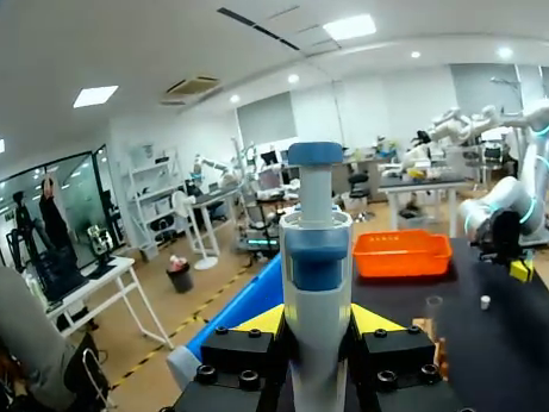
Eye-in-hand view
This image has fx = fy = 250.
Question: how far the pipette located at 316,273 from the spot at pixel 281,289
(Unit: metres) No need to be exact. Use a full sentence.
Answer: Between the pipette located at 316,273 and the spot at pixel 281,289, the distance is 0.3 metres.

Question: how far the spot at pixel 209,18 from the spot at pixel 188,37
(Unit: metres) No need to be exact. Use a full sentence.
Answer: Between the spot at pixel 209,18 and the spot at pixel 188,37, the distance is 0.4 metres.

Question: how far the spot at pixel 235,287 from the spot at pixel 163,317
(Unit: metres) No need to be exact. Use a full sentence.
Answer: Between the spot at pixel 235,287 and the spot at pixel 163,317, the distance is 0.8 metres.

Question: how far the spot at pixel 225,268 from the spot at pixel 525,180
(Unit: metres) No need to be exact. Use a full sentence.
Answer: Between the spot at pixel 225,268 and the spot at pixel 525,180, the distance is 2.9 metres.

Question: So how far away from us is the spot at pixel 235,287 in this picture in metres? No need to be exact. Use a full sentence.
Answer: Judging by eye, the spot at pixel 235,287 is 2.4 metres from the camera.

